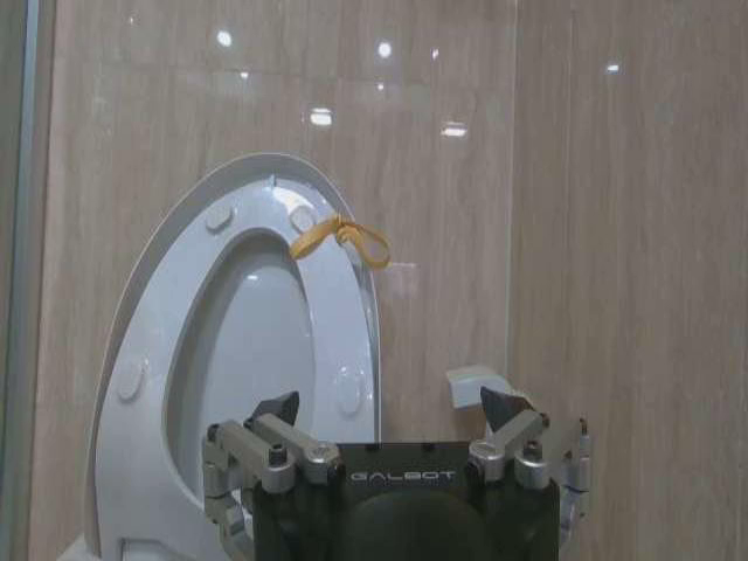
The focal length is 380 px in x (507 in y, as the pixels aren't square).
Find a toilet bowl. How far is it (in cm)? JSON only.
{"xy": [227, 324], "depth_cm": 57.9}
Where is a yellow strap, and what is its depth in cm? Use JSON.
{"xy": [346, 230], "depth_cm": 54.8}
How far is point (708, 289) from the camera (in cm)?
27.1
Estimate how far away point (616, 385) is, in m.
0.375
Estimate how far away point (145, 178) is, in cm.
72.1
